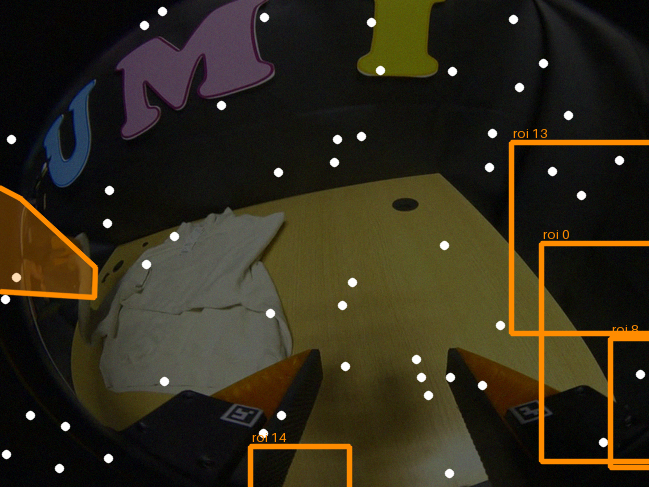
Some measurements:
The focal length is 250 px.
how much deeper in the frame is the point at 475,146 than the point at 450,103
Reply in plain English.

It's 8.5 cm deeper.

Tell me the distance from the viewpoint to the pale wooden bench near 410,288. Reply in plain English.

Close to 31.9 cm.

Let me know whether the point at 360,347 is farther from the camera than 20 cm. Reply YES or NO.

YES.

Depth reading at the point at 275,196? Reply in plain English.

62.2 cm from the camera.

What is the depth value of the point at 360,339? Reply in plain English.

Roughly 27.4 cm from the viewpoint.

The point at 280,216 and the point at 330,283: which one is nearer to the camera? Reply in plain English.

The point at 330,283, by the look of it.

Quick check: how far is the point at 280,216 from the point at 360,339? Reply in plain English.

Looks like 32.0 cm.

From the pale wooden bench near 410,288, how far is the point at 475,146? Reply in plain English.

49.9 cm

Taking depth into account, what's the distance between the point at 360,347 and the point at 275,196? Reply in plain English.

Close to 47.8 cm.

